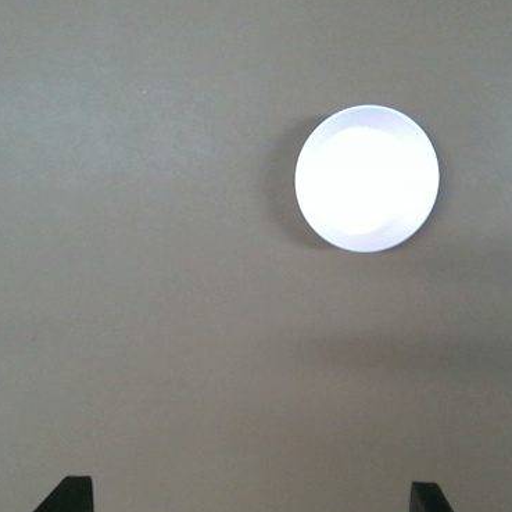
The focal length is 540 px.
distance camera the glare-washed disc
approx. 490 mm
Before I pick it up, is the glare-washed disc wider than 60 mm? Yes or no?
yes
